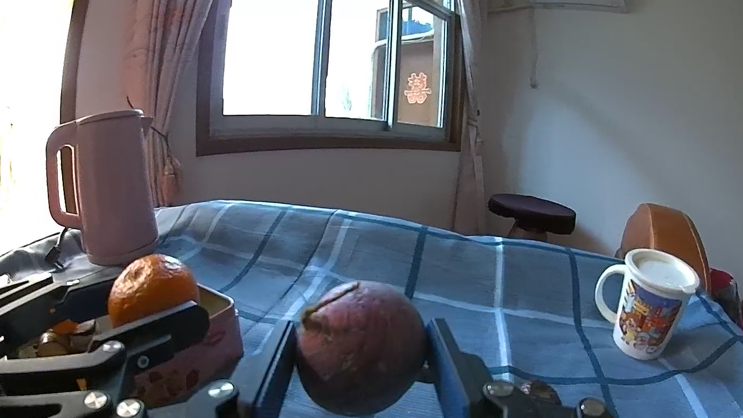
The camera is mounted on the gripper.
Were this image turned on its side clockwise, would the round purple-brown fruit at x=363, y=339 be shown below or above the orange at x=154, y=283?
below
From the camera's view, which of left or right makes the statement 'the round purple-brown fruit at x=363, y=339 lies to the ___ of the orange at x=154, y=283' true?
right
